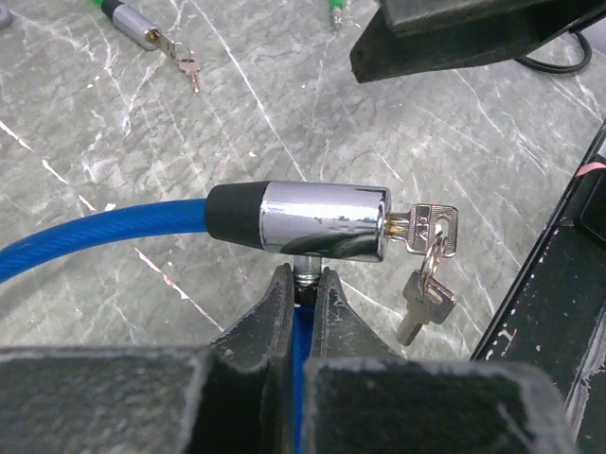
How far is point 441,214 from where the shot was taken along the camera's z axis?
13.0 centimetres

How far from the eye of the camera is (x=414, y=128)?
0.380m

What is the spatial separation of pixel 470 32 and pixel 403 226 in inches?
3.16

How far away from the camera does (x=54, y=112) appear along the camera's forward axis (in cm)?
32.4

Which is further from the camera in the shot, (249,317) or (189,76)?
(189,76)

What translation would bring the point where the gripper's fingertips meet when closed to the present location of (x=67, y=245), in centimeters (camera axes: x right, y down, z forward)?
(-9.1, -1.2, 0.7)

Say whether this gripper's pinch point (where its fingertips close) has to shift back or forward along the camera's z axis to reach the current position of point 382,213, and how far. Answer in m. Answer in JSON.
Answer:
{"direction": "back", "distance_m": 0.026}

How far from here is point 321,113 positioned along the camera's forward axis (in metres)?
0.371

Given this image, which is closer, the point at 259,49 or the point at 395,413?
the point at 395,413

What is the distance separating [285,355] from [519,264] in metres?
0.304

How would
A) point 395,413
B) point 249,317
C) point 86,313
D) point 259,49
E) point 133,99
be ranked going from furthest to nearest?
point 259,49 → point 133,99 → point 86,313 → point 249,317 → point 395,413

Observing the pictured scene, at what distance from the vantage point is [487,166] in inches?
14.62

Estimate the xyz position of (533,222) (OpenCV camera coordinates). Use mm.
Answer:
(203, -4, 345)

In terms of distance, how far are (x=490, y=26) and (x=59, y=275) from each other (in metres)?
0.269

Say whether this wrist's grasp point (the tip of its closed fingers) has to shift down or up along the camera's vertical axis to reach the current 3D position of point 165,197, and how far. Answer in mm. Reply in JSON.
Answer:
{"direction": "up", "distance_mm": 40}

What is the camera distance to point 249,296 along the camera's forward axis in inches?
10.71

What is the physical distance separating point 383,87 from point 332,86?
0.053 m

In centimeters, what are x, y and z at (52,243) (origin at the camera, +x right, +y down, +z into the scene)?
(-9.2, 0.6, 15.6)

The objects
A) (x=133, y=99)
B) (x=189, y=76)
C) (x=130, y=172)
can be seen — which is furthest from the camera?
(x=189, y=76)

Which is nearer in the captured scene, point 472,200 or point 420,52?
point 420,52

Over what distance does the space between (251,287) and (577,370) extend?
24.0 cm

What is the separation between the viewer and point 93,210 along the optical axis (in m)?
0.287

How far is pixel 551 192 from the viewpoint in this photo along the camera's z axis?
0.368 metres

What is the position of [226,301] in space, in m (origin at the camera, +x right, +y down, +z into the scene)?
(-0.049, 0.048, 0.268)

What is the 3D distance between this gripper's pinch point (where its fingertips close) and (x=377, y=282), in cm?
15.2

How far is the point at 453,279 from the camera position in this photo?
303 mm

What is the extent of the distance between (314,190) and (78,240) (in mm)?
91
